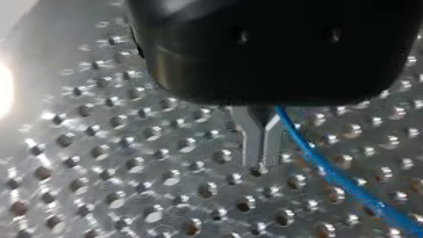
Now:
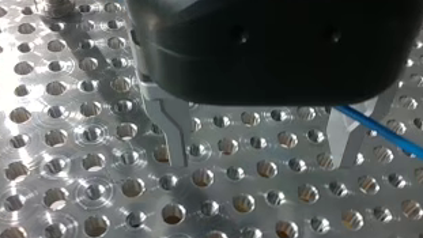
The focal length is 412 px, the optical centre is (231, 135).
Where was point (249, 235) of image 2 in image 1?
out of view
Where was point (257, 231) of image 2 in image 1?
out of view
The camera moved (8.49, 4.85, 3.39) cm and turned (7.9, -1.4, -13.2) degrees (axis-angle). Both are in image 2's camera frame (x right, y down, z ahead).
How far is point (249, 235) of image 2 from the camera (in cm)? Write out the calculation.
In image 1: out of view, so can't triangulate
Depth by eye ~ 16.1 cm
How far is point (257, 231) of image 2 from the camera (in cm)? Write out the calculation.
In image 1: out of view, so can't triangulate
Depth by eye ~ 16.2 cm
